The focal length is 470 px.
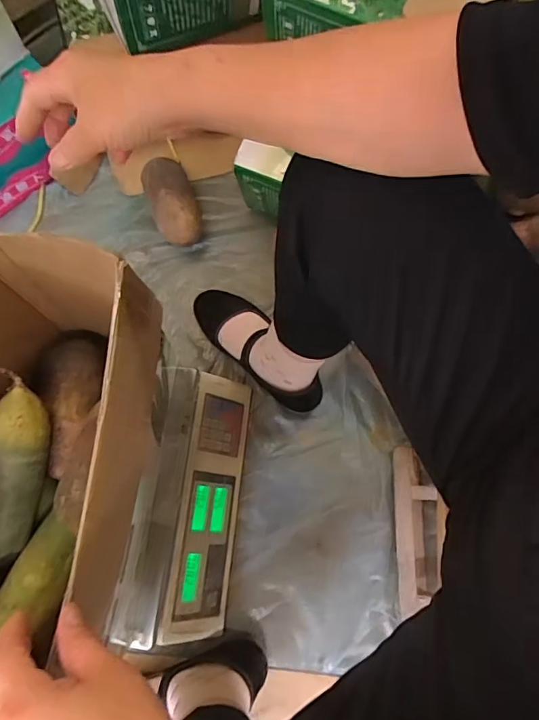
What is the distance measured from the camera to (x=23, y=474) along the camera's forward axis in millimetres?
431

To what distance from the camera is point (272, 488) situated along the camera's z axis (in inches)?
26.72

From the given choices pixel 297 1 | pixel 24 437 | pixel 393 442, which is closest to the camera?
pixel 24 437

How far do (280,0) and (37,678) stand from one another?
2.203 feet

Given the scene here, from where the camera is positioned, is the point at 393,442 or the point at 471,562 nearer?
the point at 471,562

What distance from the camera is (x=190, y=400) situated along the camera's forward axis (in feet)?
2.00

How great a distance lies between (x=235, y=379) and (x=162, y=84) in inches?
18.89

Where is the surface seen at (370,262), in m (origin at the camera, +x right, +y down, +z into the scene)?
(0.071, -0.069, 0.335)

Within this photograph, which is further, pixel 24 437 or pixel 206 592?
pixel 206 592

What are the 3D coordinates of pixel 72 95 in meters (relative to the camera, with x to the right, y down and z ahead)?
(-0.130, -0.175, 0.312)

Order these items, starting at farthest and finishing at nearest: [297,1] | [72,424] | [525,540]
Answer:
1. [297,1]
2. [72,424]
3. [525,540]

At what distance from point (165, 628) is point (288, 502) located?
0.22 metres

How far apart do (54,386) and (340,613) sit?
47.6cm

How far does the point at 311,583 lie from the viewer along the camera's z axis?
653 mm

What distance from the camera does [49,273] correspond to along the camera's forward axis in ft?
1.40

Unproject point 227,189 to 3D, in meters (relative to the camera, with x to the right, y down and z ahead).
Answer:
(-0.071, -0.292, 0.809)

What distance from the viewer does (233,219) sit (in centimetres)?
80.2

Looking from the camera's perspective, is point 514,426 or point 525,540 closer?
point 525,540

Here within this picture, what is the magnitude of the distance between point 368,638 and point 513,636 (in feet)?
1.29

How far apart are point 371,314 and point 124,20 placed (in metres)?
0.58

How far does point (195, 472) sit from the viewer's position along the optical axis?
617mm

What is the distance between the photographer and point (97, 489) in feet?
1.08

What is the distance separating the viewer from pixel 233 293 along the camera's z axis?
0.75m
